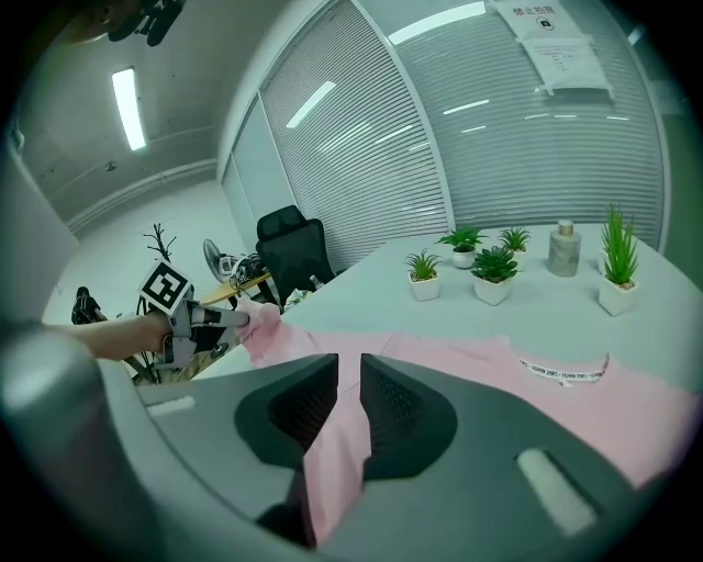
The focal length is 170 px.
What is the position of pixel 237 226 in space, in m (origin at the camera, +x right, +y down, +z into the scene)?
(-2.084, -0.885, 2.628)

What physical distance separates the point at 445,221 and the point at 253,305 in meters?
0.812

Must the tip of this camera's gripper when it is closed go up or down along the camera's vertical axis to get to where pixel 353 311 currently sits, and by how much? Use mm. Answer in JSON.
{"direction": "down", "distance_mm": 26}

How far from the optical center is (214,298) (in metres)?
1.152

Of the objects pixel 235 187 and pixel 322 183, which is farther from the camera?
pixel 235 187

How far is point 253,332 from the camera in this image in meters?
0.285

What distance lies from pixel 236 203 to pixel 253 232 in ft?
2.058

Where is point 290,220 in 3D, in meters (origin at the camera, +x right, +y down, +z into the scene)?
(-0.424, -0.380, 1.079)

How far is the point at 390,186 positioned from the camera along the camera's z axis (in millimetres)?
782

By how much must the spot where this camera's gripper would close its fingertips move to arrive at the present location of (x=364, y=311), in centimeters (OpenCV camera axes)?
(3.3, 2.3, 23.8)

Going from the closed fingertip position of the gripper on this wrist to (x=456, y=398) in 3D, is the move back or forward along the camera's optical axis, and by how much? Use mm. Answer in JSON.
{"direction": "back", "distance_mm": 56}

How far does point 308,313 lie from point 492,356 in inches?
15.13

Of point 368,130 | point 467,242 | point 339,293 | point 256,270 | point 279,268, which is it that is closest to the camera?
point 467,242

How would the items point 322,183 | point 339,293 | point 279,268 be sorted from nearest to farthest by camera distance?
point 339,293, point 322,183, point 279,268

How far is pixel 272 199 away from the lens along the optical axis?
1.505 meters

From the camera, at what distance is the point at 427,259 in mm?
300

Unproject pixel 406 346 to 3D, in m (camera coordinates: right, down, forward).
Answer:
(0.077, 0.100, 0.216)

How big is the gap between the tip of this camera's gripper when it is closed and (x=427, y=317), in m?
0.206

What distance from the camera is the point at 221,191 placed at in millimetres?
2440

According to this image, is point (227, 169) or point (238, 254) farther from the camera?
point (238, 254)

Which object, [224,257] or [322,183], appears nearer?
[322,183]

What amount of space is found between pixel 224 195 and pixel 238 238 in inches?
34.84

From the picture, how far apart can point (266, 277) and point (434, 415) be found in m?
1.403

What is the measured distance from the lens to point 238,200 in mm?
2105

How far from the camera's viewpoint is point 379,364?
0.092m

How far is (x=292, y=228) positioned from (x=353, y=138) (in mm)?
699

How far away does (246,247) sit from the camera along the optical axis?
2.743 metres
